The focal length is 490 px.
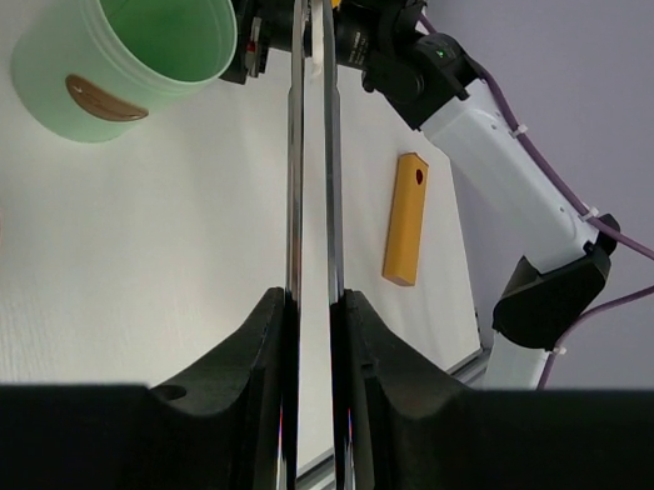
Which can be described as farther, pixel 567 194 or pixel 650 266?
pixel 650 266

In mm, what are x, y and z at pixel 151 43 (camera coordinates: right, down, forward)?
(-138, -160, 378)

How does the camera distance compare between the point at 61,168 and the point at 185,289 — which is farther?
the point at 185,289

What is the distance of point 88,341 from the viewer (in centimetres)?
40.1

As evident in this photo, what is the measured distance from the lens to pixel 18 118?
377mm

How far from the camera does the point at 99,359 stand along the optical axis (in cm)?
40.6

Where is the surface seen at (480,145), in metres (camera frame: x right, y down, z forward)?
(0.133, -0.086, 0.418)

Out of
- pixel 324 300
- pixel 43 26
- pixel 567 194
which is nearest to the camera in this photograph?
pixel 43 26

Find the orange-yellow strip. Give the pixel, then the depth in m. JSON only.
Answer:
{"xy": [404, 218], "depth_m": 0.723}

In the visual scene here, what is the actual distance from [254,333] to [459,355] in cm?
80.3

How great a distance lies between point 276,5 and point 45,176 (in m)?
0.243

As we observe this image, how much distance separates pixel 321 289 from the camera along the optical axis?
2.003ft

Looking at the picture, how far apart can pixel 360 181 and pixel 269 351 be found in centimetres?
60.9

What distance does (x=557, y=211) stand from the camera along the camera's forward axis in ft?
1.372

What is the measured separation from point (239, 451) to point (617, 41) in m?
0.914

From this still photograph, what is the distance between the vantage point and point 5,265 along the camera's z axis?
1.188 feet

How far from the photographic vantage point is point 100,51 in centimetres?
28.2

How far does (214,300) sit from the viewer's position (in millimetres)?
495
